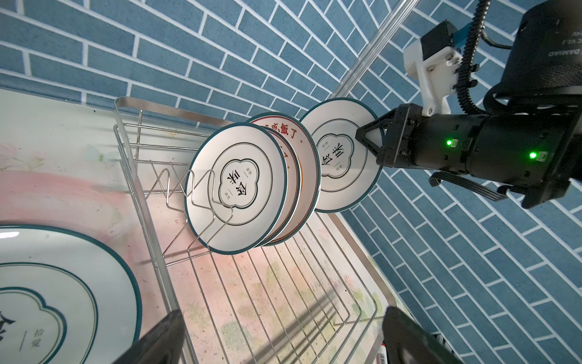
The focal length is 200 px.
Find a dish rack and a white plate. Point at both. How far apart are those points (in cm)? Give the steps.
Dish rack: at (288, 278), depth ≈ 38.3 cm
White plate: at (332, 122), depth ≈ 34.0 cm
Difference in the image plane ≈ 26.9 cm
Depth difference = 38.3 - 34.0 = 4.3 cm
Total distance = √(difference in the image plane² + depth difference²) = √(26.9² + 4.3²) = 27.2 cm
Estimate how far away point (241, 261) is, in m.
0.349
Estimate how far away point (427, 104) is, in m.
0.219
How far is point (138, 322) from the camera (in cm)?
21.6
